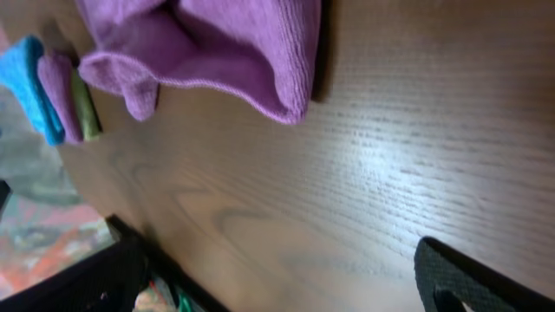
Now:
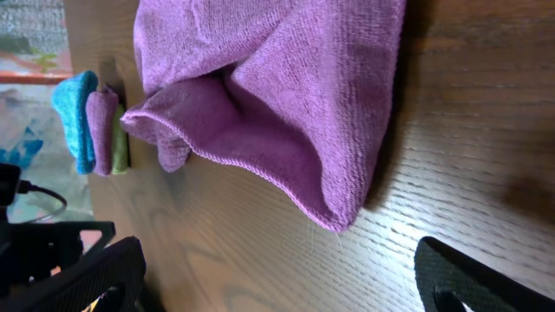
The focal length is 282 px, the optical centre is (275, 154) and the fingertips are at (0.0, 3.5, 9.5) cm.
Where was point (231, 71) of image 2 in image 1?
[177, 0]
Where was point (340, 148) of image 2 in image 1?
[282, 44]
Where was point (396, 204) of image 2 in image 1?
[339, 90]
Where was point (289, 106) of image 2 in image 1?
[236, 21]
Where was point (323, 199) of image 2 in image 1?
[278, 98]
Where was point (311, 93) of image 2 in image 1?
[252, 1]
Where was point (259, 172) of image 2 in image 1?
[220, 87]
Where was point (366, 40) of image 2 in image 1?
out of view
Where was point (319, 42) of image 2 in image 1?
out of view
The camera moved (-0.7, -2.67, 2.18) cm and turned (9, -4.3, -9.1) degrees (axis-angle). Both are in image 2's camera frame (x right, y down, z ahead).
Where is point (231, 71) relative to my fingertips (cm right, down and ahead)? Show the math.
Same point in image 1: (177, 0)
Lens distortion: small
Corrected for the turn = (177, 0) rotated by (-9, 4.3, 9.1) degrees = (226, 45)
Disparity in y = 45 - 71 = -26 px
Pixels from centre = 45 - 154 = -109 px
Depth = (focal length * move down - pixels from centre * move ahead) / disparity = (282 * (-2.67) - (-109) * 2.18) / (-26) = (-752.94 - (-237.62)) / (-26) = -515.32 / (-26) = 19.8 cm
Right of the camera = (x - centre x) * depth / focal length = (231 - 275) * 19.8 / 282 = -3.1 cm
Down from the camera = (y - centre y) * depth / focal length = (71 - 154) * 19.8 / 282 = -5.8 cm
Offset = (right, down, depth) - fingertips = (-3.1, -5.8, 19.8) - (0.0, 3.5, 9.5) = (-3.1, -9.3, 10.3) cm
Between the fingers? no
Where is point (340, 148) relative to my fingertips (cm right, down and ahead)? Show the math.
Same point in image 1: (282, 44)
Lens distortion: small
Corrected for the turn = (282, 44) rotated by (-9, 4.3, 9.1) degrees = (316, 96)
Disparity in y = 96 - 148 = -52 px
Pixels from centre = 96 - 154 = -58 px
Depth = (focal length * move down - pixels from centre * move ahead) / disparity = (282 * (-2.67) - (-58) * 2.18) / (-52) = (-752.94 - (-126.44)) / (-52) = -626.5 / (-52) = 12.0 cm
Right of the camera = (x - centre x) * depth / focal length = (340 - 275) * 12.0 / 282 = 2.8 cm
Down from the camera = (y - centre y) * depth / focal length = (148 - 154) * 12.0 / 282 = -0.3 cm
Offset = (right, down, depth) - fingertips = (2.8, -0.3, 12.0) - (0.0, 3.5, 9.5) = (2.8, -3.8, 2.5) cm
Between the fingers? no
